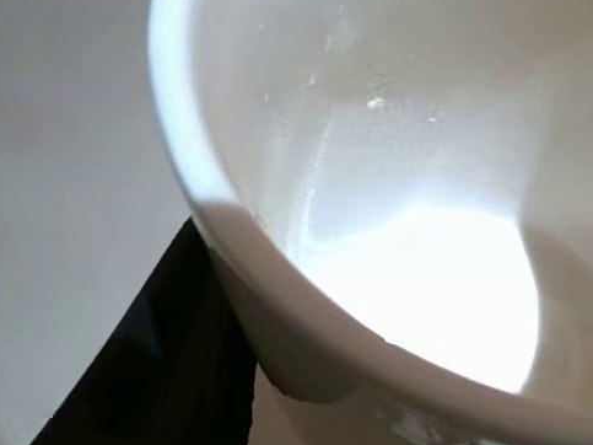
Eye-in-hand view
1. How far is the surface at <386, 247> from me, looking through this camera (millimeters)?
The surface at <386, 247> sits about 165 millimeters away.
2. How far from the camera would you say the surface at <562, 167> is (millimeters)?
The depth is 156 millimeters.
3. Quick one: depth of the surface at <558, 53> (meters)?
0.142 meters.
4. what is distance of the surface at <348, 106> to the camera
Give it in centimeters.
The camera is 14.1 centimeters from the surface at <348, 106>.
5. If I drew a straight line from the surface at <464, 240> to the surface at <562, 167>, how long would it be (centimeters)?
Somewhere around 2.6 centimeters.
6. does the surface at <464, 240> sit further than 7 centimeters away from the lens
yes
